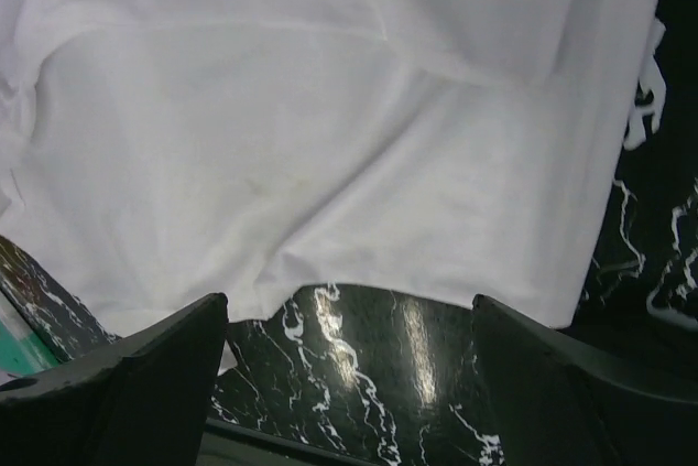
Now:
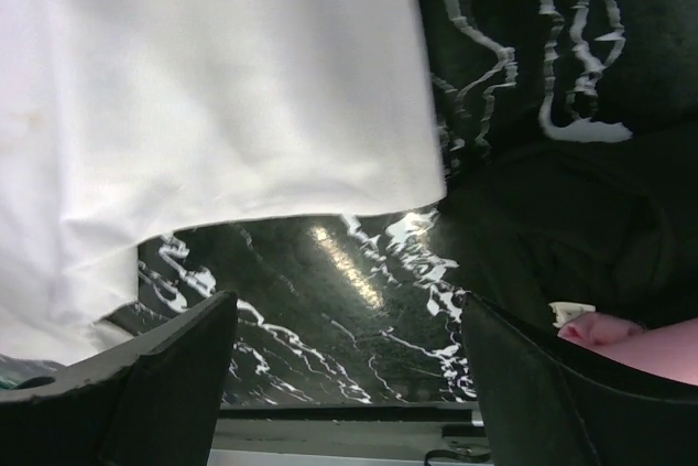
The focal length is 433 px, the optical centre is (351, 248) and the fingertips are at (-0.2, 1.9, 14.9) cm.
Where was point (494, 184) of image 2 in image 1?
[608, 331]
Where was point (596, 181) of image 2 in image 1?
[676, 351]
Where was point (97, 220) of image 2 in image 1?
[304, 259]
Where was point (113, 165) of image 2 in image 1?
[344, 231]
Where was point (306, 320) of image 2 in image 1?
[393, 378]
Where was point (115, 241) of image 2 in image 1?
[306, 277]
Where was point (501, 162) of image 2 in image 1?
[612, 317]
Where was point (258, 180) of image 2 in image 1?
[436, 272]
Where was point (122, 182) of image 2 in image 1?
[341, 243]
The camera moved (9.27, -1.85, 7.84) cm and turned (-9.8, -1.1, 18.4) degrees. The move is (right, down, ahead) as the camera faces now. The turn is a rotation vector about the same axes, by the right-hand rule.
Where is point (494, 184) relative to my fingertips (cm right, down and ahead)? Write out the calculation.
Same point in image 1: (608, 331)
Lens distortion: small
Without the rotation = (608, 331) rotated by (9.8, 1.1, -18.4) degrees = (620, 171)
Shift in x = 620 - 494 = 126 px
Pixels from centre = 620 - 351 = 269 px
Depth = (focal length * move right - pixels from centre * move ahead) / shift = (433 * 9.27 - 269 * 7.84) / 126 = (4013.91 - 2108.96) / 126 = 1904.95 / 126 = 15.1 cm
Right of the camera = (x - centre x) * depth / focal length = (494 - 351) * 15.1 / 433 = 5.0 cm
Down from the camera = (y - centre y) * depth / focal length = (184 - 248) * 15.1 / 433 = -2.2 cm
From the fingertips = (right, down, depth) - fingertips = (5.0, -2.2, 15.1) - (-0.2, 1.9, 14.9) = (5.2, -4.1, 0.2) cm
Is that point where the fingertips would close? no
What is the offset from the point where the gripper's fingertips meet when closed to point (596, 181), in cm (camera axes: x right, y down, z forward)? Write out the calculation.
Same point in image 1: (676, 351)
Lens distortion: small
Without the rotation = (676, 351) rotated by (9.8, 1.1, -18.4) degrees = (692, 168)
Shift in x = 692 - 596 = 96 px
Pixels from centre = 692 - 351 = 341 px
Depth = (focal length * move right - pixels from centre * move ahead) / shift = (433 * 9.27 - 341 * 7.84) / 96 = (4013.91 - 2673.44) / 96 = 1340.47 / 96 = 14.0 cm
Right of the camera = (x - centre x) * depth / focal length = (596 - 351) * 14.0 / 433 = 7.9 cm
Down from the camera = (y - centre y) * depth / focal length = (181 - 248) * 14.0 / 433 = -2.2 cm
From the fingertips = (right, down, depth) - fingertips = (7.9, -2.2, 14.0) - (-0.2, 1.9, 14.9) = (8.1, -4.1, -0.9) cm
Is that point where the fingertips would close? no
